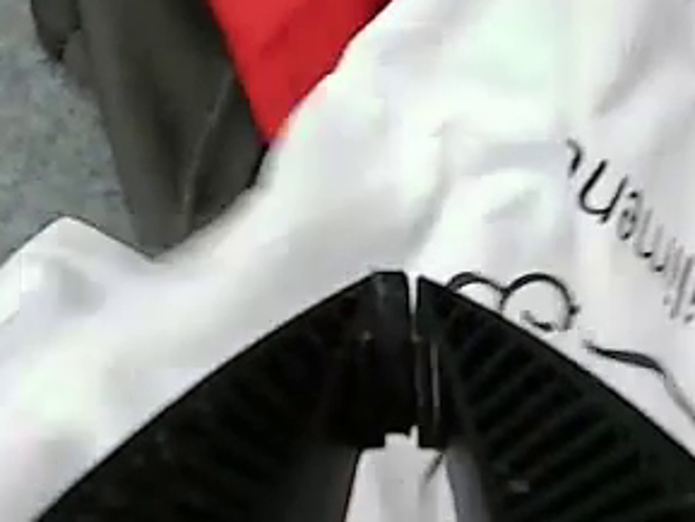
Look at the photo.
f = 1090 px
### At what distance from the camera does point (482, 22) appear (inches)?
Approx. 10.0 inches

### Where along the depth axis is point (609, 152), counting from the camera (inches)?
Approx. 9.9 inches

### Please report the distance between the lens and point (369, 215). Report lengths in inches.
Approx. 10.0 inches

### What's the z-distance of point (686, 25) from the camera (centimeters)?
Approx. 26.2 centimeters

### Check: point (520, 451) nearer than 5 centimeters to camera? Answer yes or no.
No

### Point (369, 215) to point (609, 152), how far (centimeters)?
Approx. 5.8 centimeters

